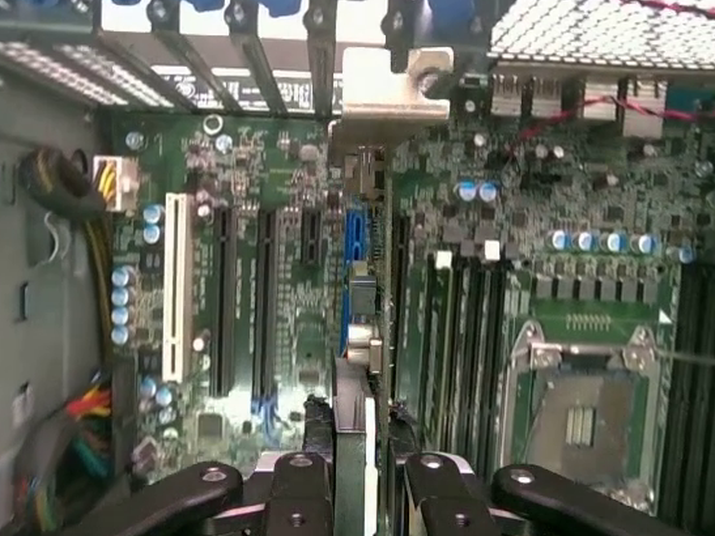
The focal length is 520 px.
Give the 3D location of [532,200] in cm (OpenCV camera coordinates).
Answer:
(8.3, -3.2, 24.9)

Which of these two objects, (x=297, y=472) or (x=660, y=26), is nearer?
(x=297, y=472)

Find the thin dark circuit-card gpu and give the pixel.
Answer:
(357,371)

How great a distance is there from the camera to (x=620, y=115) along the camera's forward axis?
0.221 m

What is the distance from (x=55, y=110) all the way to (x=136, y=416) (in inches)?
5.57

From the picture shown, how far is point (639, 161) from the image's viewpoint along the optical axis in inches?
9.84

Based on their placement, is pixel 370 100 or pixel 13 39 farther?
pixel 13 39

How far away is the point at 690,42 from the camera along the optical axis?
0.582 feet

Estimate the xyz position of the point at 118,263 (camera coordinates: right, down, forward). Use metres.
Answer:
(-0.114, -0.002, 0.238)

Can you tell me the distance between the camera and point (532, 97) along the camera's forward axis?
0.748 feet

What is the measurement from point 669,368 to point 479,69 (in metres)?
0.174

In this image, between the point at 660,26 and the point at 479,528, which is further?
the point at 660,26

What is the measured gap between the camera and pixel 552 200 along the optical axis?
0.249m

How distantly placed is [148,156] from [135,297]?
67 millimetres

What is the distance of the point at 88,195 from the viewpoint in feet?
0.630

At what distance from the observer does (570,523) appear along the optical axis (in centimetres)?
9.0

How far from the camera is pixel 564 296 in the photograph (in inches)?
9.73

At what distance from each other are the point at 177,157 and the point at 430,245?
127 mm
